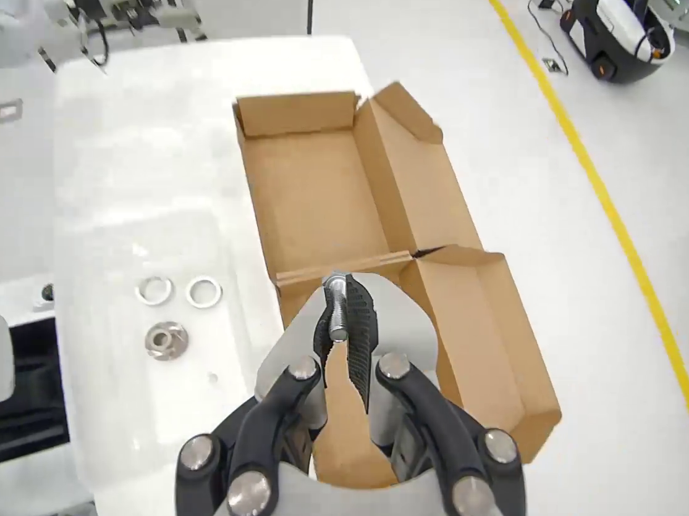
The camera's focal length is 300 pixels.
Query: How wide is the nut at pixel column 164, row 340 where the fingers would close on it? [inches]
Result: 2.3
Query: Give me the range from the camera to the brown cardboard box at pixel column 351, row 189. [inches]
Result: 21.4
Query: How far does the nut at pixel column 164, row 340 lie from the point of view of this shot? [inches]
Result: 16.4
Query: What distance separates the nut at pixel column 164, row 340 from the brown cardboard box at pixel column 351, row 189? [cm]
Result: 38.3
